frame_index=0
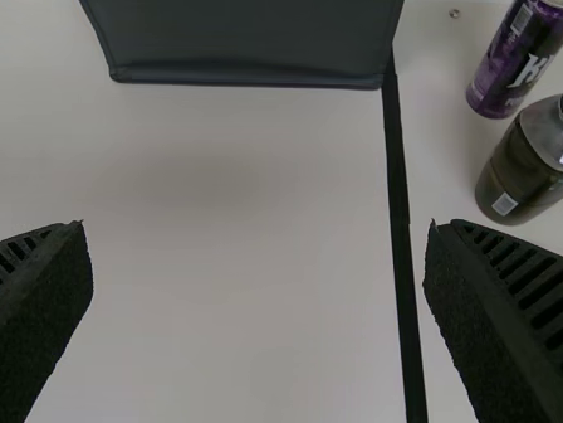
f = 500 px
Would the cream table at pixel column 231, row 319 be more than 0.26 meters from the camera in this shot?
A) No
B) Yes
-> B) Yes
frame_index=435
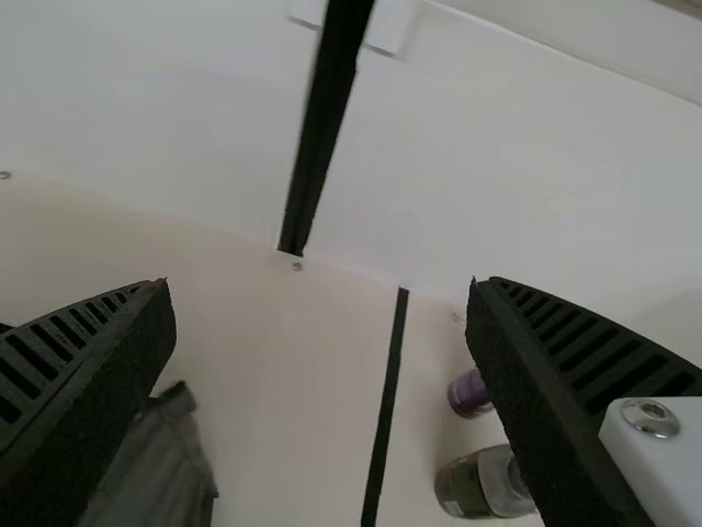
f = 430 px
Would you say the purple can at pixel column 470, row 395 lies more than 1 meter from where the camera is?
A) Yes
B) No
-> B) No
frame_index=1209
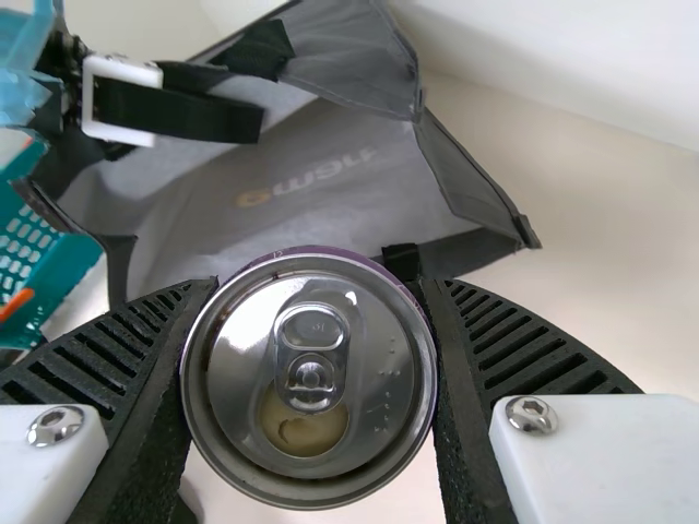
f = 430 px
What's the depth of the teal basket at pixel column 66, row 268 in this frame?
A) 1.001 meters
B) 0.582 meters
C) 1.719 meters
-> B) 0.582 meters
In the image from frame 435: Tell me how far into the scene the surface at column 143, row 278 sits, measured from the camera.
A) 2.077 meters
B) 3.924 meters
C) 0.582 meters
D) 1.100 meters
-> C) 0.582 meters
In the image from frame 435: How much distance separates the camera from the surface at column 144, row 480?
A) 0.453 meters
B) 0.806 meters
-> A) 0.453 meters
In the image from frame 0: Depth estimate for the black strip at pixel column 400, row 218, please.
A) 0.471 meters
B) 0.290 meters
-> A) 0.471 meters
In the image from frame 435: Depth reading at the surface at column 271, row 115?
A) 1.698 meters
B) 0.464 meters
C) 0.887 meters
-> B) 0.464 meters
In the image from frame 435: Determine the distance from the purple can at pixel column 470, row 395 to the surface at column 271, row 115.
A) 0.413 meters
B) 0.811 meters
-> A) 0.413 meters
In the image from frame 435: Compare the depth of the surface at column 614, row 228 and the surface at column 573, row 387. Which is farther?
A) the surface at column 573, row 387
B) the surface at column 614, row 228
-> B) the surface at column 614, row 228
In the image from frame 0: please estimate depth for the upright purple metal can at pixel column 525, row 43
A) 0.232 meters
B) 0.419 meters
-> B) 0.419 meters
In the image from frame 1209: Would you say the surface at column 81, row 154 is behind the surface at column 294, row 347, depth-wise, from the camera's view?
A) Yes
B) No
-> A) Yes
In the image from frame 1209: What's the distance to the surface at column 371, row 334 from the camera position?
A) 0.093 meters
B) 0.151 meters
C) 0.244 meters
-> A) 0.093 meters
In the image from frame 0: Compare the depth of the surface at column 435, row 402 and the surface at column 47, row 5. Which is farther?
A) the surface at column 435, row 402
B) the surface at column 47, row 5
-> B) the surface at column 47, row 5
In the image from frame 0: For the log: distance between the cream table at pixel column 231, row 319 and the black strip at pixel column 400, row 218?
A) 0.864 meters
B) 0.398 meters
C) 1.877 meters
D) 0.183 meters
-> D) 0.183 meters
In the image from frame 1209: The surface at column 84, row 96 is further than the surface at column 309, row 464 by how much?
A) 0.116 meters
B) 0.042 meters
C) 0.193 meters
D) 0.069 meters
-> A) 0.116 meters
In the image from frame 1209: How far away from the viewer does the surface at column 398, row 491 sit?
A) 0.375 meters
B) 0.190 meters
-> A) 0.375 meters
